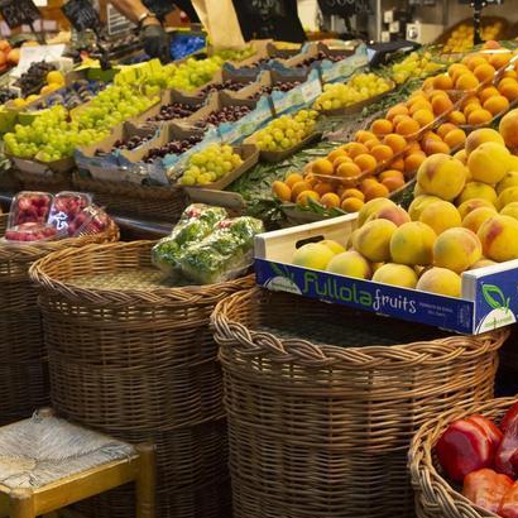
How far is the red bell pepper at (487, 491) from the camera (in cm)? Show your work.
Opposite edges: (464, 477), (505, 497)
Physical size ≈ 6.6 cm
Apparent size = sqrt((505 - 464)^2 + (497 - 477)^2) = 46 px
Focal length ≈ 1080 px
Distance from the camera = focal length * physical size / apparent size = 1080 * 6.6 / 46 = 155.0 cm
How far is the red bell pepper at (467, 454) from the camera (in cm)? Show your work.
Opposite edges: (437, 463), (499, 429)
Physical size ≈ 11.1 cm
Apparent size = sqrt((499 - 437)^2 + (463 - 429)^2) = 71 px
Distance from the camera = focal length * physical size / apparent size = 1080 * 11.1 / 71 = 168.8 cm
